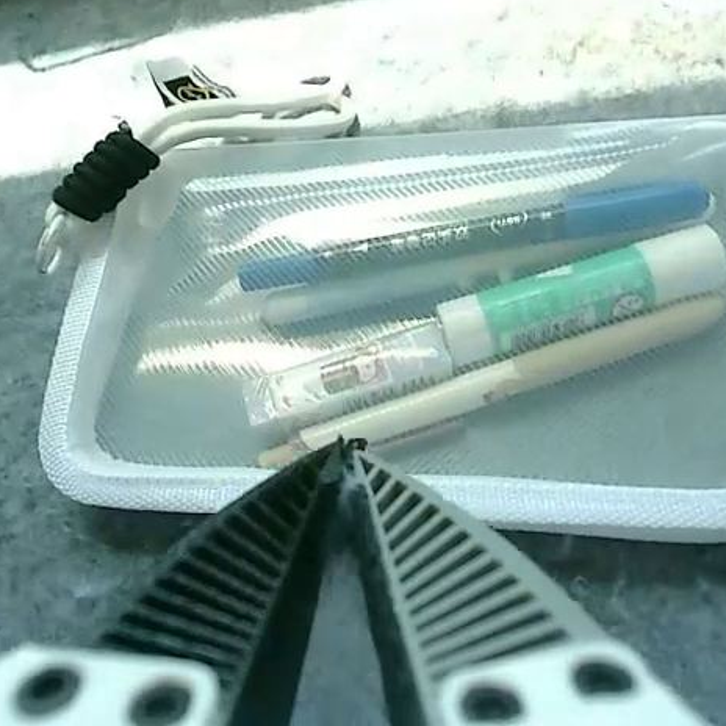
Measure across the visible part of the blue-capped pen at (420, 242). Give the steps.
True size ≈ 14.8 cm
Endpoints: (239, 271), (708, 196)
Apparent size = √((708 - 239)² + (271 - 196)²) = 475 px
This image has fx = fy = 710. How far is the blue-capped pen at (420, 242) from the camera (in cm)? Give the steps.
Depth = focal length × true size / apparent size = 710 × 14.8 / 475 = 22.1 cm
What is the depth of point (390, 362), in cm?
20.2
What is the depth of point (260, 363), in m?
0.226
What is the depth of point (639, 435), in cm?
19.8
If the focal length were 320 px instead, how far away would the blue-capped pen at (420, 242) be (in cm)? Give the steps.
Depth = focal length × true size / apparent size = 320 × 14.8 / 475 = 10.0 cm
